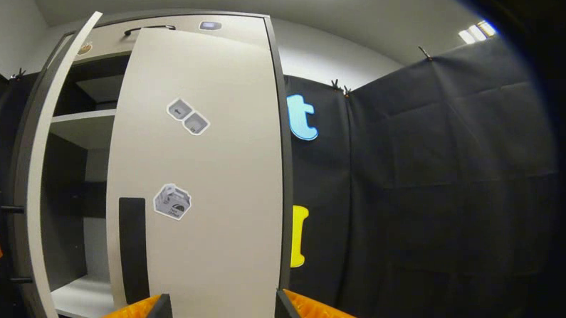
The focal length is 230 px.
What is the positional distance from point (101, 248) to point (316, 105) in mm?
1244

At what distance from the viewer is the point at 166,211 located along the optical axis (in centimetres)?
25.7

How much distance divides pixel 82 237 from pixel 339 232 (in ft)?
3.652

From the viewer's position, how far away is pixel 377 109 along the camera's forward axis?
3.817ft

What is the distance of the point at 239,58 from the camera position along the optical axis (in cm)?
37.7

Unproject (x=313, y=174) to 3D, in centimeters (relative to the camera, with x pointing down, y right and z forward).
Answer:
(8.4, 15.4, 112.2)

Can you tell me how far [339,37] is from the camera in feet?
6.126

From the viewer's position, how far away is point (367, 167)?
115.5 centimetres

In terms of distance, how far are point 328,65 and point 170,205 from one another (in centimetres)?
163.2

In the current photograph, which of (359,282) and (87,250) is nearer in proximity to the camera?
(87,250)

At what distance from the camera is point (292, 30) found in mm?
1565

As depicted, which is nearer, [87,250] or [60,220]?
[60,220]

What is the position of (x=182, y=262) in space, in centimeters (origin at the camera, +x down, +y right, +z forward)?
(15.4, -12.7, 24.8)

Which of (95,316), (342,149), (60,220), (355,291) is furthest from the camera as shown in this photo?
(342,149)

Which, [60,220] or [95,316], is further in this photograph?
[60,220]

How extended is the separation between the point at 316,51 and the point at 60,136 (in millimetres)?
1698

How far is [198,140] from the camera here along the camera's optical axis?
0.301m

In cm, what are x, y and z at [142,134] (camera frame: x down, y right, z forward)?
(-4.6, -18.9, 27.0)

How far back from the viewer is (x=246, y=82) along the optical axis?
36.4 centimetres

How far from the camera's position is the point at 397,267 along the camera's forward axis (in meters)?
0.823

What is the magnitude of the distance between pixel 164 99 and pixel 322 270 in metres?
1.091

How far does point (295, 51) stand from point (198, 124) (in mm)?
1420

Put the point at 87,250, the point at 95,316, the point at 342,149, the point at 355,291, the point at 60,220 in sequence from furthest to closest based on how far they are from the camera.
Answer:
1. the point at 342,149
2. the point at 355,291
3. the point at 87,250
4. the point at 60,220
5. the point at 95,316
